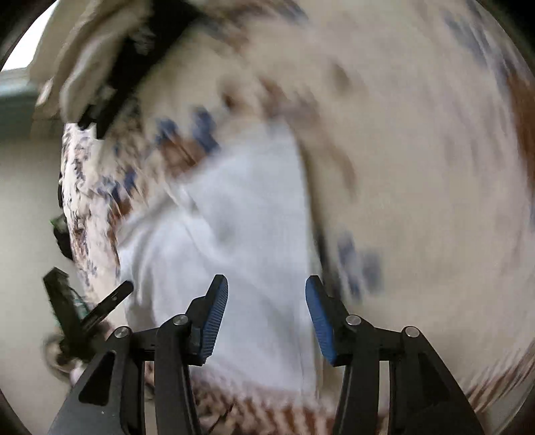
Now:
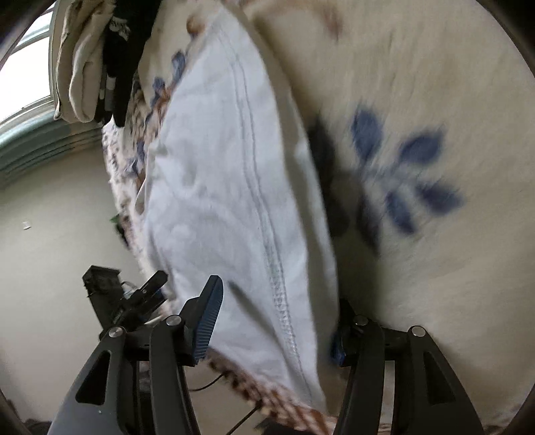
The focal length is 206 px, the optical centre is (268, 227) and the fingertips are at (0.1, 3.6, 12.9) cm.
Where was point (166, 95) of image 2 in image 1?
[178, 143]
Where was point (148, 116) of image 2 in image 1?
[149, 152]
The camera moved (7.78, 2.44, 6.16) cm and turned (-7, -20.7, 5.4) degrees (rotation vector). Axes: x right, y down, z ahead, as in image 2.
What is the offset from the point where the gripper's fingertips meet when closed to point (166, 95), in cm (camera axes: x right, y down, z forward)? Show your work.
Match in image 1: (178, 143)
Lens distortion: too large to triangulate
Depth by eye: about 16.3 cm
Right of the camera: about -10.9 cm
Down from the camera: about -14.0 cm
From the fingertips = (right, down, depth) - fingertips = (-10.9, -14.0, 16.3) - (0.1, 3.6, 12.9) = (-11.0, -17.6, 3.4) cm
Would the fingertips close on that exact spot? no
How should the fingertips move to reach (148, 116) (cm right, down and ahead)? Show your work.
Match in image 1: (149, 152)
Lens distortion: too large to triangulate
Depth by eye: about 21.3 cm
Right of the camera: about -16.3 cm
Down from the camera: about -15.0 cm
From the fingertips = (right, down, depth) - fingertips = (-16.3, -15.0, 21.3) - (0.1, 3.6, 12.9) = (-16.4, -18.6, 8.4) cm
Would the fingertips close on that exact spot? no
